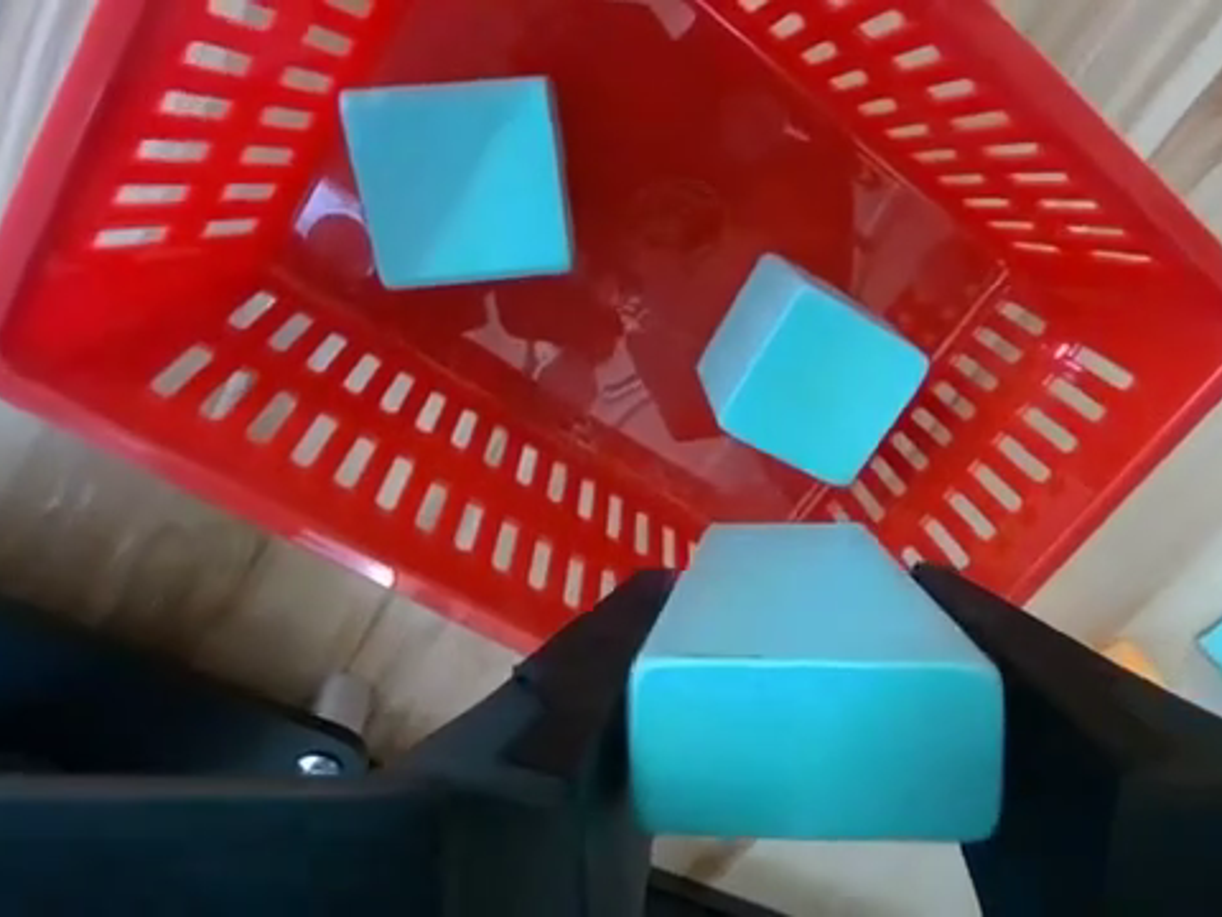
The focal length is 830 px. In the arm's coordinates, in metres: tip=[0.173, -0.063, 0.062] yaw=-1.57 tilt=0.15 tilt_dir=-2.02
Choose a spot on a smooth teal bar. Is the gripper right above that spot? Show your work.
Smooth teal bar: pixel (810, 686)
Spot straight below the gripper: (721, 411)
Error right in the image ≈ -0.008 m, after correcting for the viewing angle (in raw pixels, the point is right of the landing spot)
Error up in the image ≈ 0.020 m, after correcting for the viewing angle (in raw pixels, the point is below the landing spot)
Image right, in the arm's axes = (cos(yaw), sin(yaw)) = (cos(-1.57), sin(-1.57)) = (0.001, -1.000)
Image up, in the arm's axes = (-sin(yaw), cos(yaw)) = (1.000, 0.001)
Move = error right × image right + error up × image up = -0.008 × (0.001, -1.000) + 0.020 × (1.000, 0.001) = (0.020, 0.008) m
Target = tip + move = (0.173, -0.063) + (0.020, 0.008) = (0.193, -0.055) m
Length of the move = √(0.020² + 0.008²) = 0.022 m
Lined up (within 0.02 m)? 0.022 ≥ 0.02, so no
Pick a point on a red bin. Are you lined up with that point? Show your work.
Red bin: pixel (143, 189)
Spot straight below the gripper: (721, 411)
Error right in the image ≈ -0.083 m
Error up in the image ≈ 0.053 m
Image right, in the arm's axes = (cos(yaw), sin(yaw)) = (cos(-1.57), sin(-1.57)) = (0.001, -1.000)
Image up, in the arm's axes = (-sin(yaw), cos(yaw)) = (1.000, 0.001)
Move = error right × image right + error up × image up = -0.083 × (0.001, -1.000) + 0.053 × (1.000, 0.001) = (0.053, 0.083) m
Target = tip + move = (0.173, -0.063) + (0.053, 0.083) = (0.226, 0.020) m
Length of the move = √(0.053² + 0.083²) = 0.098 m
Lined up (within 0.02 m)? 0.098 ≥ 0.02, so no
